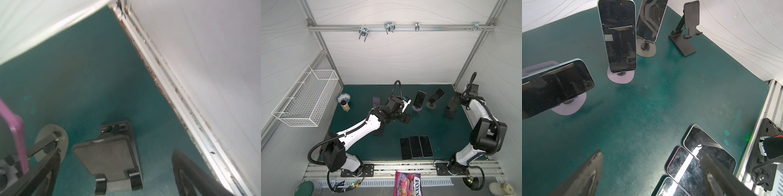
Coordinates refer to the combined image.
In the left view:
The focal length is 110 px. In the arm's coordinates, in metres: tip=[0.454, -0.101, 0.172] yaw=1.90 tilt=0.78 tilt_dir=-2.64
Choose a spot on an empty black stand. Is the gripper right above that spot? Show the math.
Empty black stand: pixel (106, 155)
Spot straight below the gripper: (119, 148)
Gap right in the image ≈ -0.017 m
Gap up in the image ≈ -0.008 m
Image right, in the arm's axes = (cos(yaw), sin(yaw)) = (cos(1.90), sin(1.90)) = (-0.323, 0.946)
Image up, in the arm's axes = (-sin(yaw), cos(yaw)) = (-0.946, -0.323)
Move = gap right * image right + gap up * image up = -0.017 * (-0.323, 0.946) + (-0.008) * (-0.946, -0.323) = (0.013, -0.013) m
New position = tip + move = (0.454, -0.101) + (0.013, -0.013) = (0.467, -0.114) m
Length of the move = sqrt(0.013^2 + (-0.013)^2) = 0.018 m
Lined up (within 0.02 m)? 0.018 < 0.02, so yes
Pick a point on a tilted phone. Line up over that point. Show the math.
Tilted phone: pixel (9, 118)
Spot straight below the gripper: (119, 148)
Gap right in the image ≈ -0.107 m
Gap up in the image ≈ 0.029 m
Image right, in the arm's axes = (cos(yaw), sin(yaw)) = (cos(1.90), sin(1.90)) = (-0.323, 0.946)
Image up, in the arm's axes = (-sin(yaw), cos(yaw)) = (-0.946, -0.323)
Move = gap right * image right + gap up * image up = -0.107 * (-0.323, 0.946) + 0.029 * (-0.946, -0.323) = (0.007, -0.111) m
New position = tip + move = (0.454, -0.101) + (0.007, -0.111) = (0.461, -0.212) m
Length of the move = sqrt(0.007^2 + (-0.111)^2) = 0.111 m
Already lined up (within 0.02 m)? 0.111 >= 0.02, so no
